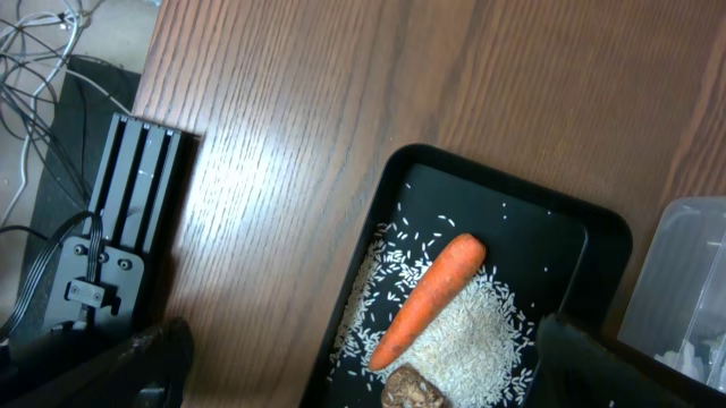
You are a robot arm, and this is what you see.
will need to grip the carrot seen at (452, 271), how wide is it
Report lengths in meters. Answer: approx. 0.027 meters
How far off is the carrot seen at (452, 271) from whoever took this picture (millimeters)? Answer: approx. 277 millimeters
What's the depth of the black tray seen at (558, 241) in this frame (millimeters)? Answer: approx. 298 millimeters
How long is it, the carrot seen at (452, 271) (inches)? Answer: approx. 5.4 inches
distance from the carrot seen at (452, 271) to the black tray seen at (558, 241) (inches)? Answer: approx. 3.8 inches
